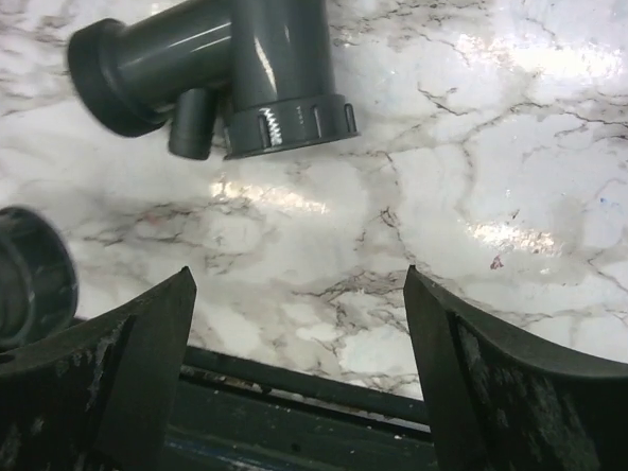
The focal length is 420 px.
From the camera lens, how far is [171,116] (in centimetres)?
21.6

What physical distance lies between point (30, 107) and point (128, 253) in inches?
4.39

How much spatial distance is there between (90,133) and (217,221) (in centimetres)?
9.8

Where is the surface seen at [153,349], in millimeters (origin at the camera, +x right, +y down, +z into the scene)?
(-44, 31, 113)

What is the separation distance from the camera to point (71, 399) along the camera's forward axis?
0.076 meters

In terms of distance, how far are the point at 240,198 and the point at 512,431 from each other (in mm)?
214

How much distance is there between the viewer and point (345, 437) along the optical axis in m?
0.309

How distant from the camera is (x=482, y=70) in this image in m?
0.214

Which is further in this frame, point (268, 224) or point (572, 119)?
point (268, 224)

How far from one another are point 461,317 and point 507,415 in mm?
32

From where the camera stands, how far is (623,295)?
0.239m

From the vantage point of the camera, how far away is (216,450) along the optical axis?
1.094ft

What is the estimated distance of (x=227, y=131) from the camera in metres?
0.194

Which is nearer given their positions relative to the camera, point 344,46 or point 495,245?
point 344,46

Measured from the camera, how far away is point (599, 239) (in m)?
0.231

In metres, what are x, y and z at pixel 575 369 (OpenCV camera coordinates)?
(0.042, 0.022, 0.067)

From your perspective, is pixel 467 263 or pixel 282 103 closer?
pixel 282 103

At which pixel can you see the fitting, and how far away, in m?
(260, 58), 0.178 m
